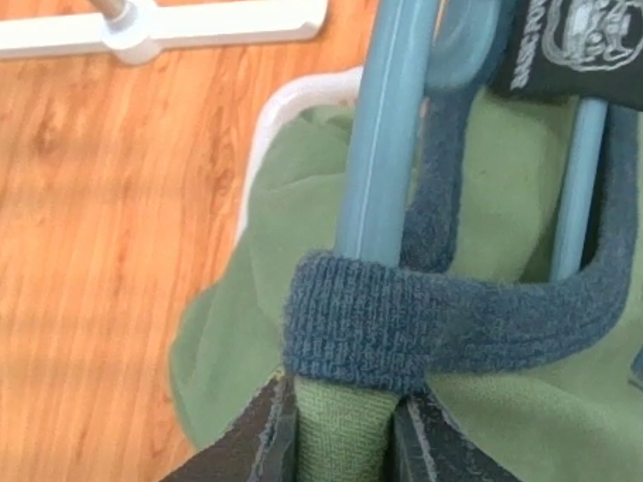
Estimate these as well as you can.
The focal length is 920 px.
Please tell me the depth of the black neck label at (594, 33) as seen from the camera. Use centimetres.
Depth: 17.3 cm.
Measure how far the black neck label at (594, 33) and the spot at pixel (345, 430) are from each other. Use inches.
Best guess: 3.7 in.
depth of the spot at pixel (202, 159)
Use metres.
I'd estimate 0.766 m.
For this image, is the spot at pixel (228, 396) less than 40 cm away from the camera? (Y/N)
N
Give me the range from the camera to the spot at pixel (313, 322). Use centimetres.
Roughly 12.8 cm from the viewpoint.
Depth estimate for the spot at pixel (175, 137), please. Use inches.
Approximately 30.8 in.
